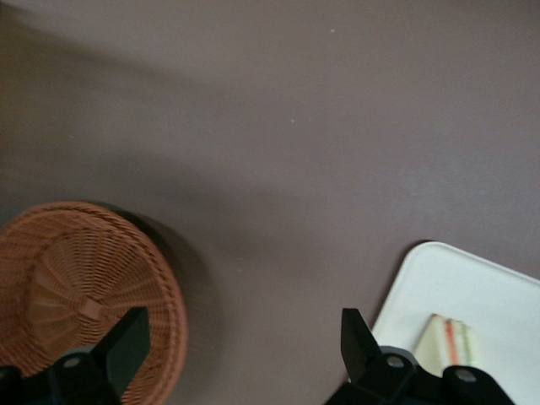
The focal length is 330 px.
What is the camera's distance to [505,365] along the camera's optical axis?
0.38 meters

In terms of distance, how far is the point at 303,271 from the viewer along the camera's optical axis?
1.331ft

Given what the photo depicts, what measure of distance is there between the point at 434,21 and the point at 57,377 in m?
0.45

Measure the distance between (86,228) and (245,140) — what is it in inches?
9.38

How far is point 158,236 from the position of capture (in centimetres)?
43.0

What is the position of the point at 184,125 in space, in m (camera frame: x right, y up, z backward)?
(-0.112, 0.104, -0.415)

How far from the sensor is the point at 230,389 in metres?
0.43

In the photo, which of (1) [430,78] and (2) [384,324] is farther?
(2) [384,324]

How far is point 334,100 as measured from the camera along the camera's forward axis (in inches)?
15.20

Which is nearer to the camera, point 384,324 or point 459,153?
point 459,153

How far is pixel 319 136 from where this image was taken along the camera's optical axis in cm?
39.1

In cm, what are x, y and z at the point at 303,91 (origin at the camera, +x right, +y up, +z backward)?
(3.7, 13.8, -39.1)

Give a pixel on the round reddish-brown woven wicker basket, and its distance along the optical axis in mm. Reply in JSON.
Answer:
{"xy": [76, 290], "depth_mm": 438}

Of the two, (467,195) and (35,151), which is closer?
(467,195)

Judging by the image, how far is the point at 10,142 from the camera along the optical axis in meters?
0.45

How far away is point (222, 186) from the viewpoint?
41.3 cm

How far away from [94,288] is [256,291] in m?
0.22

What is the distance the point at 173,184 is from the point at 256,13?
0.767 feet
